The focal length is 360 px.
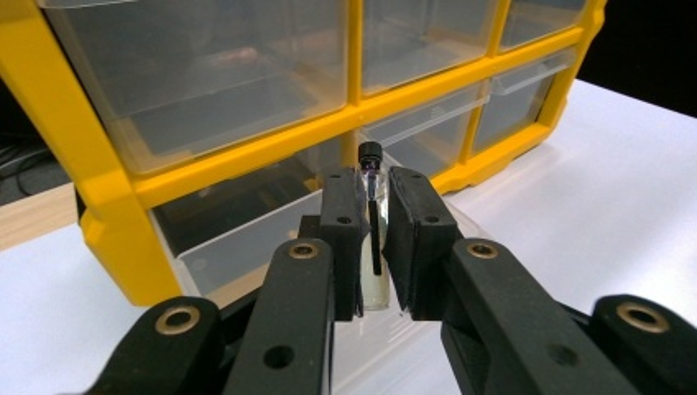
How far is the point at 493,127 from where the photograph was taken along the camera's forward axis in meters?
0.320

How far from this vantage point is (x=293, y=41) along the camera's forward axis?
6.42 inches

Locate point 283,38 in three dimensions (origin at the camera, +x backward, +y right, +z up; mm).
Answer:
(-160, -29, 71)

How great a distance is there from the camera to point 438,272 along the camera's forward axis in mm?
81

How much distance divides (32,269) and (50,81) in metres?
0.227

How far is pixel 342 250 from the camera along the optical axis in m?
0.080

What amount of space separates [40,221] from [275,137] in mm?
290

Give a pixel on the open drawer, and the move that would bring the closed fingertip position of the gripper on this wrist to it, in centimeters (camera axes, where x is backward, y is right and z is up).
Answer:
[249,247], offset (-5.8, -5.8, -1.7)

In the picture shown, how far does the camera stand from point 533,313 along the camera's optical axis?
0.057 meters

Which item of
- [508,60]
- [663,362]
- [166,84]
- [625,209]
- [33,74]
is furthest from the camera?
[625,209]

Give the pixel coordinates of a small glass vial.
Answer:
(373, 239)

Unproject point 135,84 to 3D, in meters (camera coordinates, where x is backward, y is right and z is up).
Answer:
(-0.135, -0.081, 0.043)

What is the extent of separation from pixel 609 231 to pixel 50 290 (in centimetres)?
43.2

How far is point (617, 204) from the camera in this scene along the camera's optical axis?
0.316 m

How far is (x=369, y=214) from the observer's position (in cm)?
9.5

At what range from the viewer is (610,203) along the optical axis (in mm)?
317

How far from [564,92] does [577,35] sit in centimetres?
5.5

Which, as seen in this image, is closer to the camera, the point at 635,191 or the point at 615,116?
the point at 635,191

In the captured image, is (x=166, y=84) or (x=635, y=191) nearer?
(x=166, y=84)
